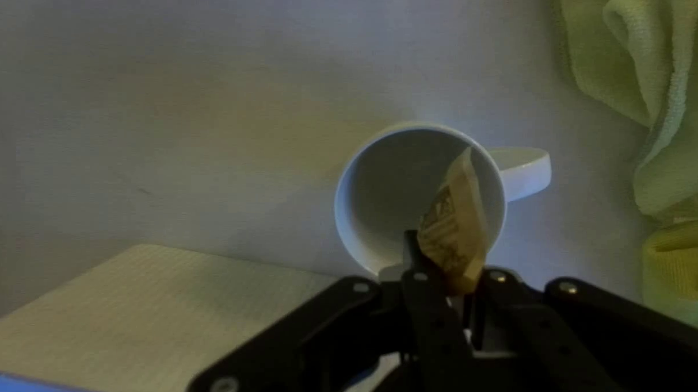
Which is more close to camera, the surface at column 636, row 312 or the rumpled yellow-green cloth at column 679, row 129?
the surface at column 636, row 312
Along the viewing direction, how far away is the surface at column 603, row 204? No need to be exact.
~0.29 m
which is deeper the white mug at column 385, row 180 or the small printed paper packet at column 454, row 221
the white mug
